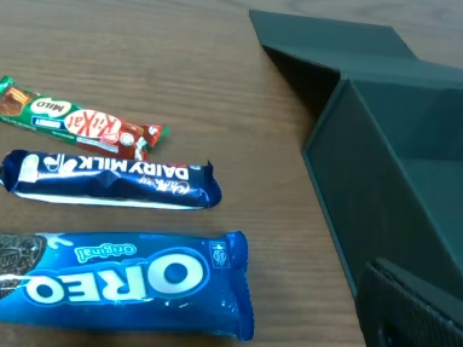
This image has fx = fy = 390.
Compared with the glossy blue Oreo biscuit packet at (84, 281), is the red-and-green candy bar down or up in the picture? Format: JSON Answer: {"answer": "up"}
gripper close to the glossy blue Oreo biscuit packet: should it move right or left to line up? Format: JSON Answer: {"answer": "left"}
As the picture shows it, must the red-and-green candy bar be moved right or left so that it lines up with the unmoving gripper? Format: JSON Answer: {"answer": "right"}
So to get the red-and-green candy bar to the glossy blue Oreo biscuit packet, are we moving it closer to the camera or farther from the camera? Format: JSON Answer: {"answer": "closer"}
